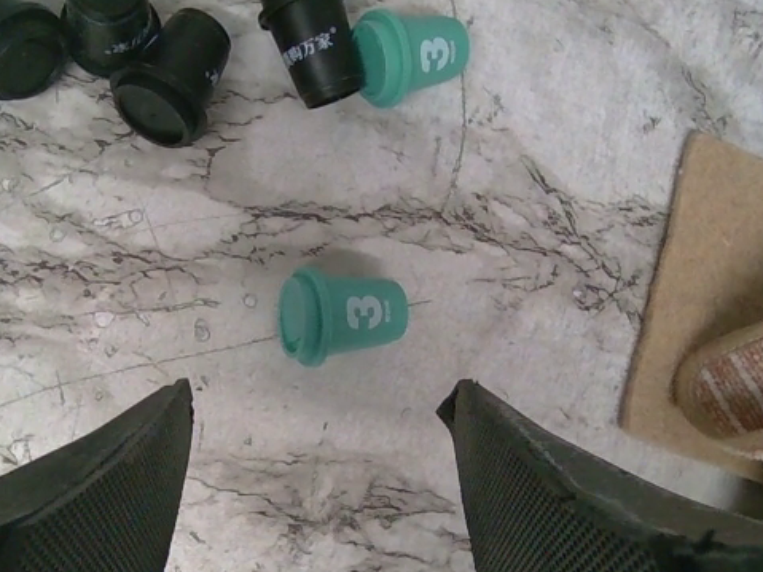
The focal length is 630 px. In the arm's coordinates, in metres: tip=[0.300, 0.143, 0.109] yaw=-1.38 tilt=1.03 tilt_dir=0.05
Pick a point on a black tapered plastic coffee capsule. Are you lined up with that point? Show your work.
Black tapered plastic coffee capsule: pixel (110, 19)
Where the gripper would land if it went straight down: (261, 405)
Error right in the picture ~ -0.056 m
Error up in the picture ~ 0.125 m
Picture right, in the arm's axes = (cos(yaw), sin(yaw)) = (cos(-1.38), sin(-1.38)) = (0.190, -0.982)
Picture up, in the arm's axes = (-sin(yaw), cos(yaw)) = (0.982, 0.190)
Move = error right * picture right + error up * picture up = -0.056 * (0.190, -0.982) + 0.125 * (0.982, 0.190) = (0.112, 0.079) m
New position = tip + move = (0.300, 0.143) + (0.112, 0.079) = (0.412, 0.222) m
Distance to move = sqrt(0.112**2 + 0.079**2) = 0.137 m
Lined up (within 0.02 m)? 0.137 >= 0.02, so no
